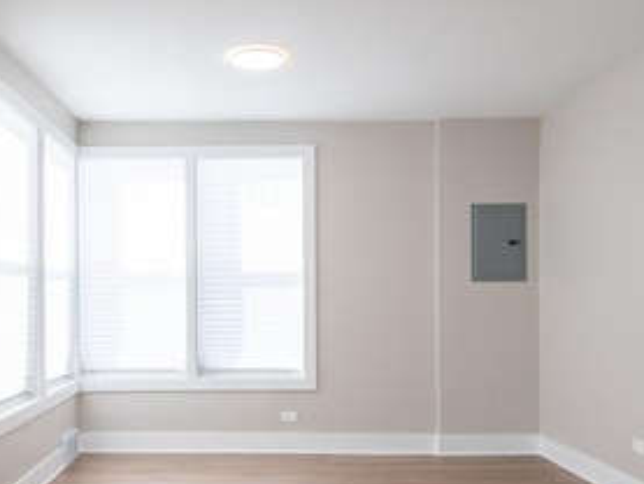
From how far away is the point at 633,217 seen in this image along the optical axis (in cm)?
411

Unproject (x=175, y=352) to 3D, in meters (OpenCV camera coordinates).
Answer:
(-1.24, 0.94, 5.16)

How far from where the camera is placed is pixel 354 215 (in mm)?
5293

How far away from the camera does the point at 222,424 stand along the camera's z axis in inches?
200

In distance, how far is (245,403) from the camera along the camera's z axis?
16.8ft

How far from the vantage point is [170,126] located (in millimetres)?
5212

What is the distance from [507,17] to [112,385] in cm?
384

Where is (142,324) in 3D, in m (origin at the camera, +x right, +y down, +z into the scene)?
(-1.51, 0.70, 5.13)

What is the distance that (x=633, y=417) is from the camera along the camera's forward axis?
13.2 feet

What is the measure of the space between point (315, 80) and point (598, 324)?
251cm

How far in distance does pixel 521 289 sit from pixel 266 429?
93.2 inches

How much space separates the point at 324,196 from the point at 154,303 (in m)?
1.66

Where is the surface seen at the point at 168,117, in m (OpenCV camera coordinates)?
(-1.26, -1.00, 5.13)

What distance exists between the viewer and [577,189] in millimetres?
4786

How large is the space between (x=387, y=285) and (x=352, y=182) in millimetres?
889

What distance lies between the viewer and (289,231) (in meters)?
5.29

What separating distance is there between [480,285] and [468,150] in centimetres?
110

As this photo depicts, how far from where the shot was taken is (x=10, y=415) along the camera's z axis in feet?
11.5
